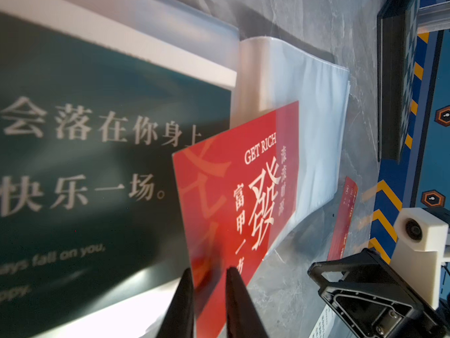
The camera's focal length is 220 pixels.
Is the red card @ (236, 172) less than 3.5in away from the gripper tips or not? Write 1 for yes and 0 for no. 1
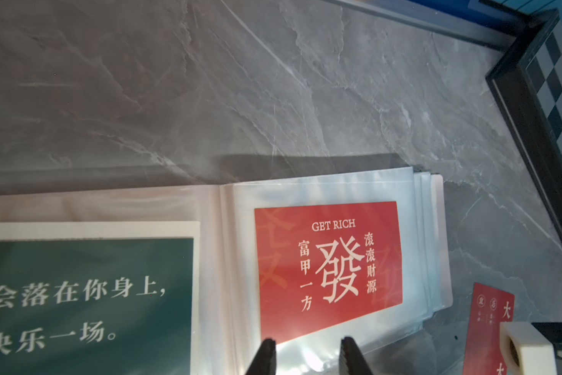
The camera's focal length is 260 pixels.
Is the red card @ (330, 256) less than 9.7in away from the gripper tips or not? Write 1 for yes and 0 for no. 1
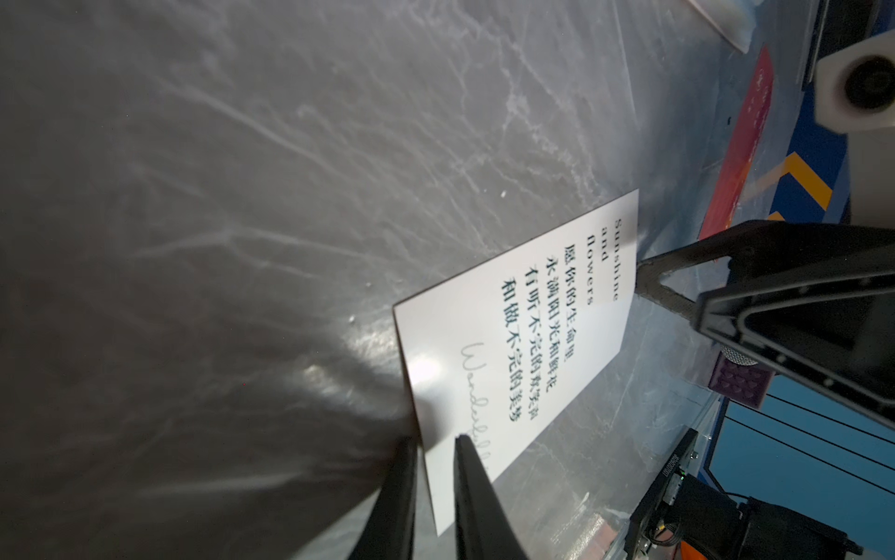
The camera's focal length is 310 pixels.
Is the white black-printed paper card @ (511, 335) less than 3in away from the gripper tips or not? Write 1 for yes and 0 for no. 1
